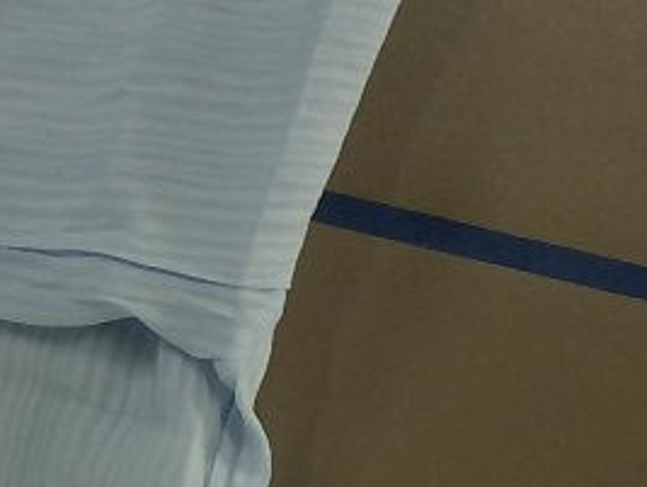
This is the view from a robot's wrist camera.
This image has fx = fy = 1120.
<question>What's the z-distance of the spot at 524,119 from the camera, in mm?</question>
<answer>337</answer>
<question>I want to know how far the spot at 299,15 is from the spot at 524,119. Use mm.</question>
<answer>73</answer>
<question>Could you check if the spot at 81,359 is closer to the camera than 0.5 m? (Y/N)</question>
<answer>Y.</answer>
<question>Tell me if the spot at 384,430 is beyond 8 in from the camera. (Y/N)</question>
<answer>Y.</answer>
